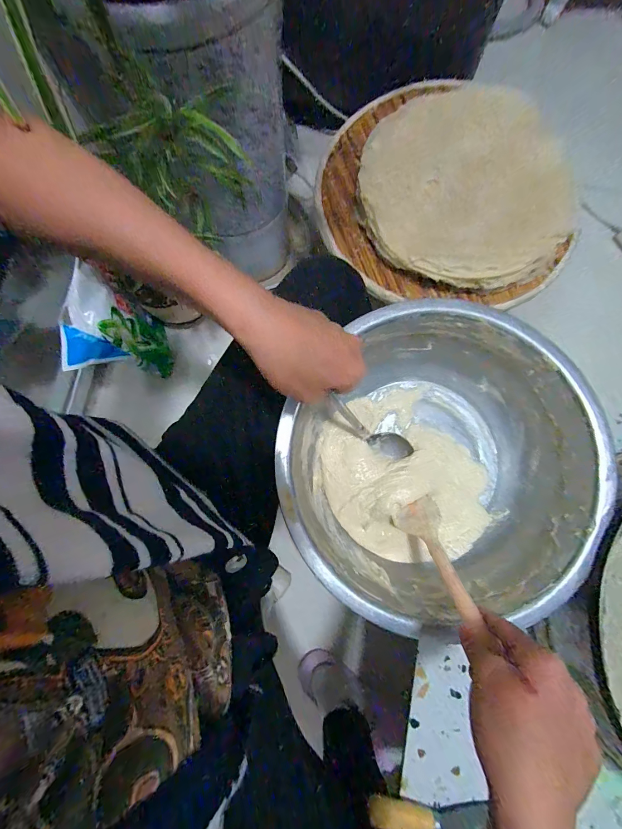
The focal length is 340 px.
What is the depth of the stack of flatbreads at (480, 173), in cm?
60.1
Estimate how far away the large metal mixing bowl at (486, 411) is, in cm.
40.5
